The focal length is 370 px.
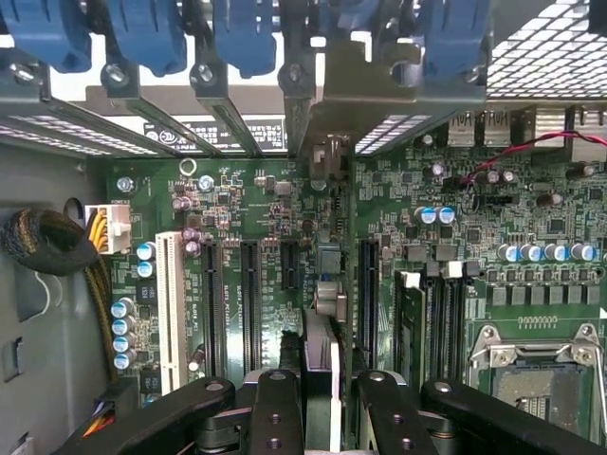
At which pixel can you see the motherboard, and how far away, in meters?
[247, 208], 0.196 meters

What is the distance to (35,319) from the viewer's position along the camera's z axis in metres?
0.151

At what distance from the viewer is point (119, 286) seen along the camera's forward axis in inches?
7.73

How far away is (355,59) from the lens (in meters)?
0.085

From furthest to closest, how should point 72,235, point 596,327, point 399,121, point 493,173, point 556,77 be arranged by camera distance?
point 596,327 → point 493,173 → point 72,235 → point 556,77 → point 399,121

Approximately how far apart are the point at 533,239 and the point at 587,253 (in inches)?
1.04

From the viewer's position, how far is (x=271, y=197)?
19.6 cm

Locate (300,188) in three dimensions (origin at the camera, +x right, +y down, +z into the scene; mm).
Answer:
(-1, -23, 196)

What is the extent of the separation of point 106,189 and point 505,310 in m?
0.224

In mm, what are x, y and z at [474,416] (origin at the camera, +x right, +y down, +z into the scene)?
(42, 45, 90)

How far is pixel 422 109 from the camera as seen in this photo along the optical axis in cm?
9.3

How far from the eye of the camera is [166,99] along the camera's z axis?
0.093 meters

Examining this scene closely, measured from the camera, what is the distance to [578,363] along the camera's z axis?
0.673 feet

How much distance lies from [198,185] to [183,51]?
12.0 centimetres

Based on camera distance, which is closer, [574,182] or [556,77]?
[556,77]

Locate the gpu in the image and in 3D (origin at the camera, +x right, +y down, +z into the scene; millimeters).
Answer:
(322, 345), at (7, 40, 131)

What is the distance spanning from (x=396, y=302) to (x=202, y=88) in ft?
0.502

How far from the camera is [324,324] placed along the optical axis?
146 millimetres
